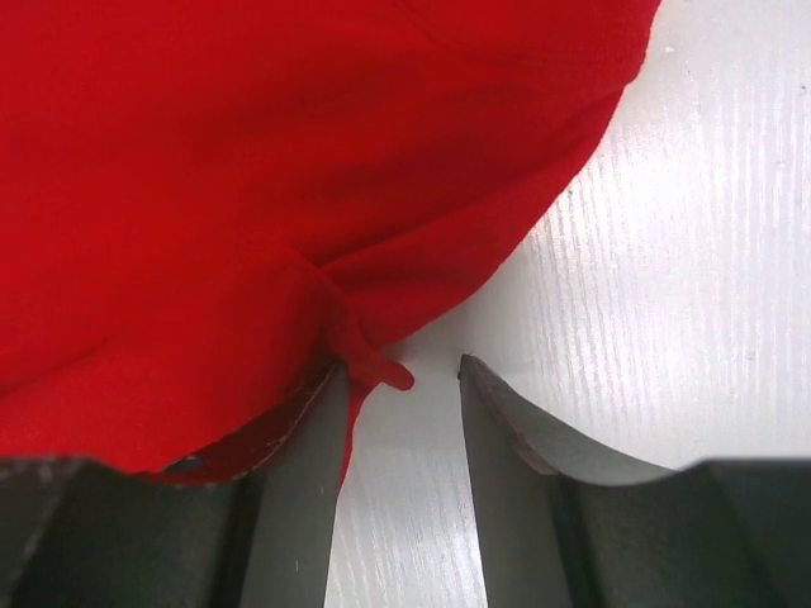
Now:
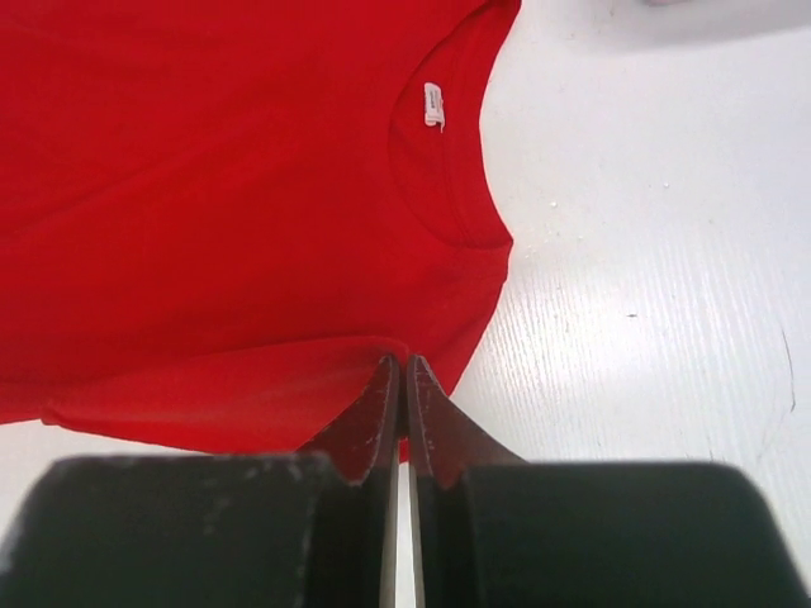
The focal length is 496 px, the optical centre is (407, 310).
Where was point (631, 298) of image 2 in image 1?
out of view
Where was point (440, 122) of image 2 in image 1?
out of view
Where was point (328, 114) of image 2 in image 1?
out of view
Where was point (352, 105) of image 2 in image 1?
out of view
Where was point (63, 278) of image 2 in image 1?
out of view
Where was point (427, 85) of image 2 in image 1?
out of view
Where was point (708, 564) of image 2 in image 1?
on the gripper
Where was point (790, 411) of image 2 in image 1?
out of view
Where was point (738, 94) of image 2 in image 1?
out of view
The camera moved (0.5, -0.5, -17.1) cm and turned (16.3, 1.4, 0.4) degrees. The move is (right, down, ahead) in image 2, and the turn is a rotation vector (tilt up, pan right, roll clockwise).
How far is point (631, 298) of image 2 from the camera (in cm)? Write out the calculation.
Match in image 1: out of view, so can't triangulate
Estimated depth ≈ 30.5 cm
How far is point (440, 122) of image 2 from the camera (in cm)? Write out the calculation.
Match in image 1: out of view, so can't triangulate
Estimated depth ≈ 31.0 cm
